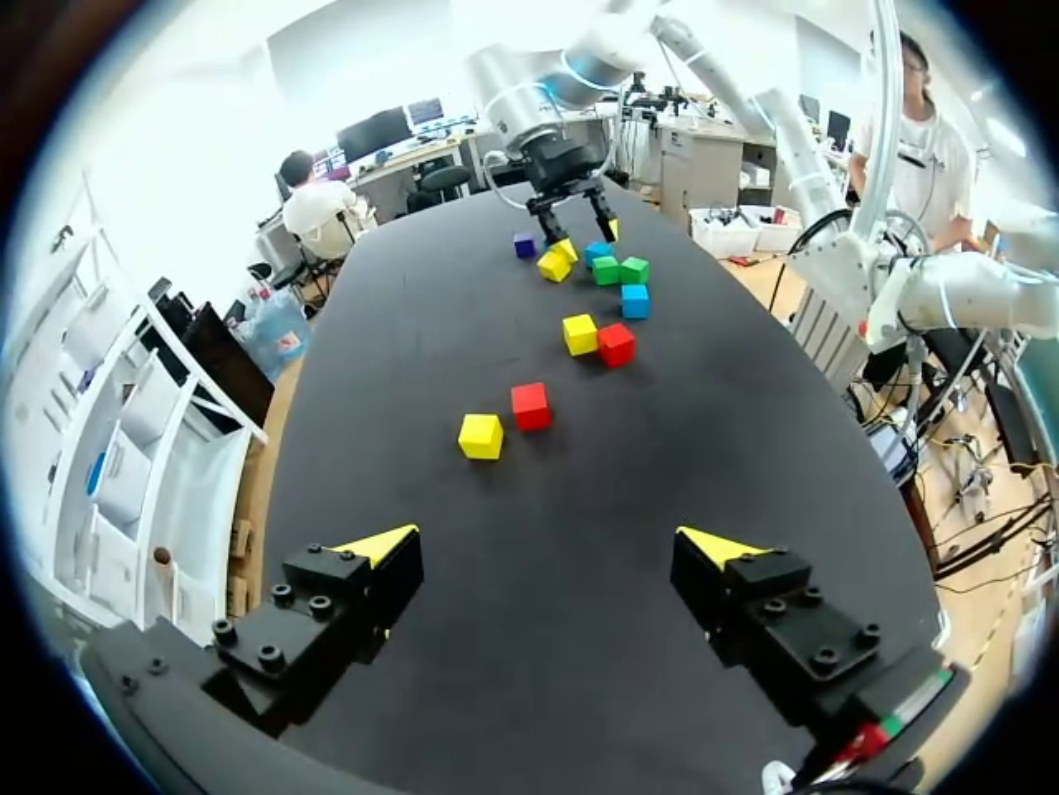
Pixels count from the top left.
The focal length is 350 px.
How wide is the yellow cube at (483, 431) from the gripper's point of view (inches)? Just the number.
1.5
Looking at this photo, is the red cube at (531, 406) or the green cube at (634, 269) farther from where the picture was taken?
green cube
